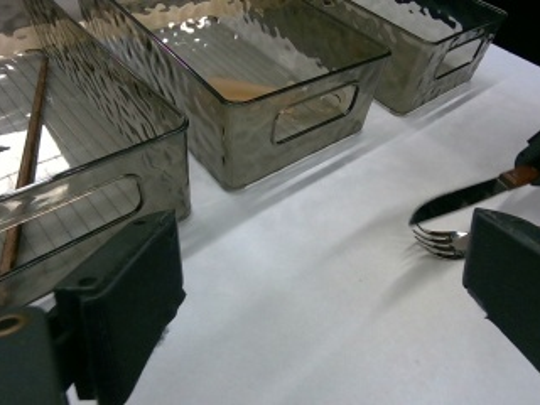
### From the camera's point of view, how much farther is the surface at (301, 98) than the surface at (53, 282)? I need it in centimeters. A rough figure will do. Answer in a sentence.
The depth gap between the surface at (53, 282) and the farther surface at (301, 98) is 4 centimeters.

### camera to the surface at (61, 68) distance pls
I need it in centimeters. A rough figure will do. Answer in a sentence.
The depth of the surface at (61, 68) is 34 centimeters.

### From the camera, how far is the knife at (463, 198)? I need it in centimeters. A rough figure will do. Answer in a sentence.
The camera sees the knife at (463, 198) at a depth of 25 centimeters.

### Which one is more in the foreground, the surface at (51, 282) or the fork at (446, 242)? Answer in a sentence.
Depth-wise, of the surface at (51, 282) and the fork at (446, 242), the nearer is the surface at (51, 282).

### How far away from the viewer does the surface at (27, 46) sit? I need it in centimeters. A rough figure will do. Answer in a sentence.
The distance from the camera to the surface at (27, 46) is 35 centimeters.

